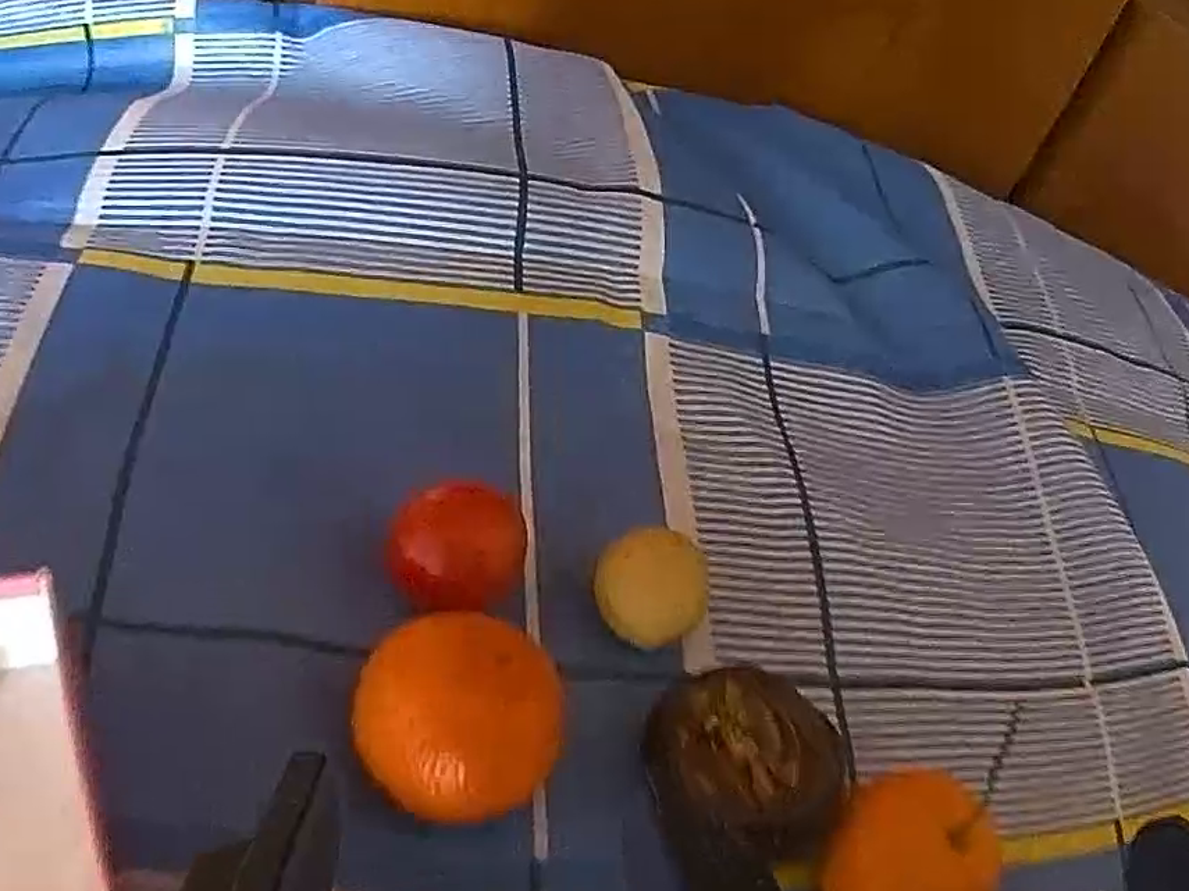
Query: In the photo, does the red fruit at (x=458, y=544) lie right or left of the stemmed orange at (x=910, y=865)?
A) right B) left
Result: B) left
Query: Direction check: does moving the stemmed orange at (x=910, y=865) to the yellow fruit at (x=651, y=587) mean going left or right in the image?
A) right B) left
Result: B) left
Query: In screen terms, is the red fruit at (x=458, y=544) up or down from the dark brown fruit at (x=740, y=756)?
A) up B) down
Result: A) up
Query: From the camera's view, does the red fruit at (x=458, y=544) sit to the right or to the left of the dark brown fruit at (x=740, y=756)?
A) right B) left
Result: B) left
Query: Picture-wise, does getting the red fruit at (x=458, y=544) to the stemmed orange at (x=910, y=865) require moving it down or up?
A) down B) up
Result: A) down
